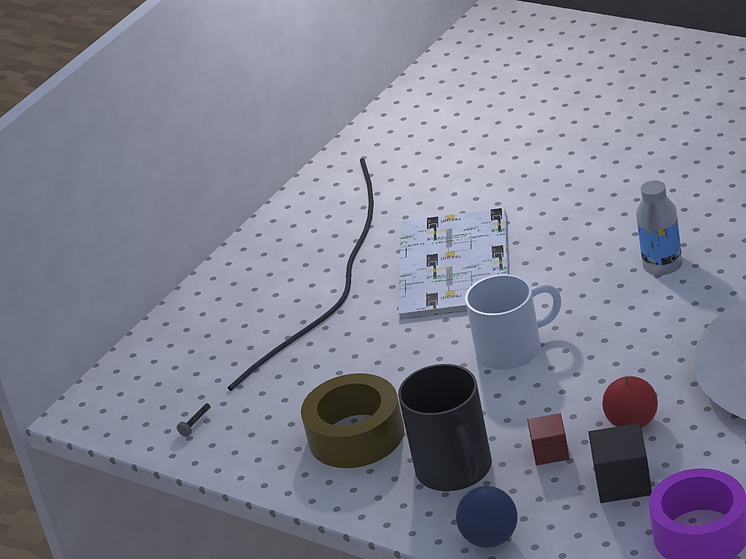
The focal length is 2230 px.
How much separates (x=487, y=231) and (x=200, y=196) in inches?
14.99

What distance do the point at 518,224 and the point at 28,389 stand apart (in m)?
0.668

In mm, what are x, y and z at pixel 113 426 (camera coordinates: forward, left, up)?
(2709, 316, -179)

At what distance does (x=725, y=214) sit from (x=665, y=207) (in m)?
0.157

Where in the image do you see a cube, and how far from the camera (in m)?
[620,463], 2.410 m

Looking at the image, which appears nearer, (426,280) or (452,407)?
(452,407)

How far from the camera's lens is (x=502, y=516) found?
2379 millimetres

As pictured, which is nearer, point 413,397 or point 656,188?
point 413,397

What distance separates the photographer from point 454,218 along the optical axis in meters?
2.920

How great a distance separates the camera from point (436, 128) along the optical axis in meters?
3.125

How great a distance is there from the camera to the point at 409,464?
8.375ft

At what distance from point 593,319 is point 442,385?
276 mm

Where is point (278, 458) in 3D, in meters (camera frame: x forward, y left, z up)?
(2.603, 0.110, -0.210)

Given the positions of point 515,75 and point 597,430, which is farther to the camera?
point 515,75

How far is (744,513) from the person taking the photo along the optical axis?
7.643 feet

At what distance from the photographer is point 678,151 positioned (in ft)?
9.750

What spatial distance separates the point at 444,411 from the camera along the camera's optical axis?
244.0 centimetres

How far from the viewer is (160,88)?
281.2cm

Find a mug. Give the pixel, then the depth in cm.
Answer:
(507,319), 261.9 cm
